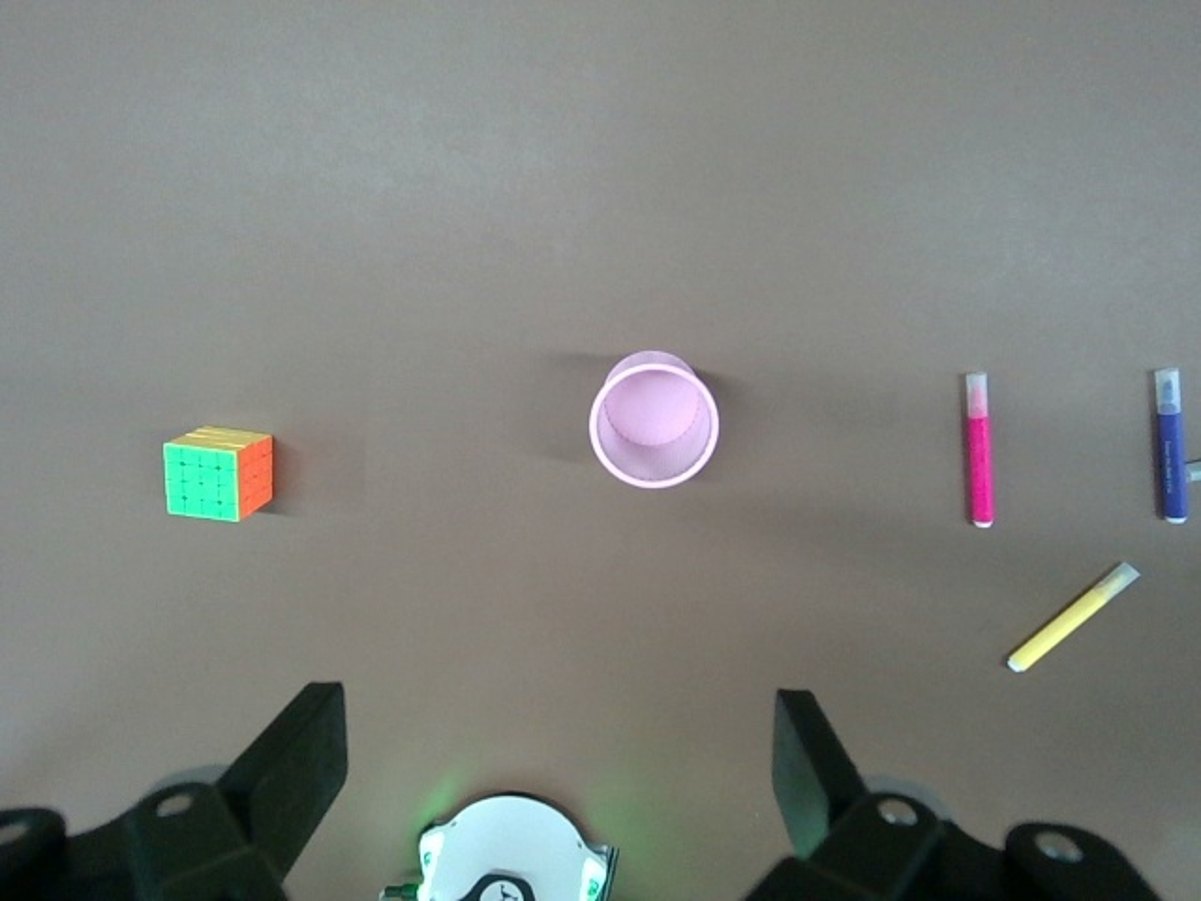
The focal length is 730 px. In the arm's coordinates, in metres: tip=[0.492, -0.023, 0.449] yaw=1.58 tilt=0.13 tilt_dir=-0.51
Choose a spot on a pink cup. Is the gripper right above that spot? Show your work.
Pink cup: pixel (652, 427)
Spot straight below the gripper: (628, 426)
Gap right in the image ≈ 0.019 m
Gap up in the image ≈ -0.001 m
Image right, in the arm's axes = (cos(yaw), sin(yaw)) = (cos(1.58), sin(1.58)) = (-0.009, 1.000)
Image up, in the arm's axes = (-sin(yaw), cos(yaw)) = (-1.000, -0.009)
Move = gap right × image right + gap up × image up = 0.019 × (-0.009, 1.000) + (-0.001) × (-1.000, -0.009) = (0.001, 0.019) m
Target = tip + move = (0.492, -0.023) + (0.001, 0.019) = (0.493, -0.004) m
Distance to move = √(0.001² + 0.019²) = 0.019 m
Lined up (within 0.02 m)? 0.019 < 0.02, so yes
